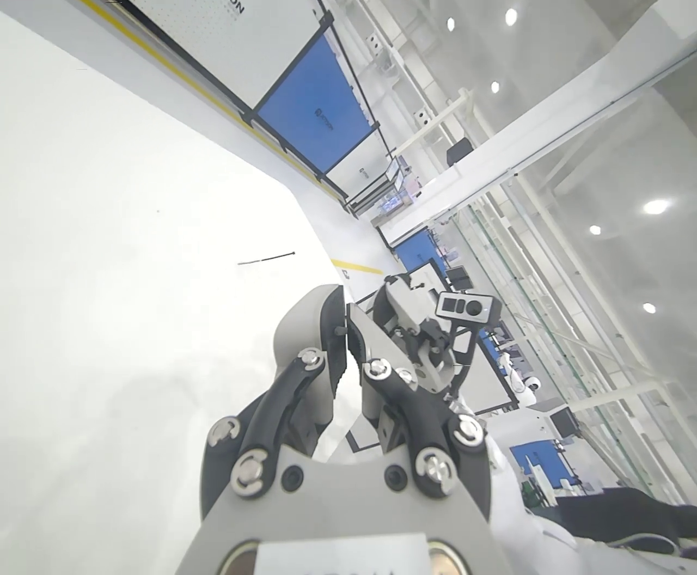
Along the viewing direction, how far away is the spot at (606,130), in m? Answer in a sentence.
It's 2.67 meters away.

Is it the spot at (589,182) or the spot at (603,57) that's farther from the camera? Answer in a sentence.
It would be the spot at (589,182).

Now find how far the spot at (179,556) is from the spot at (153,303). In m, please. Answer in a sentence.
It's about 0.20 meters.

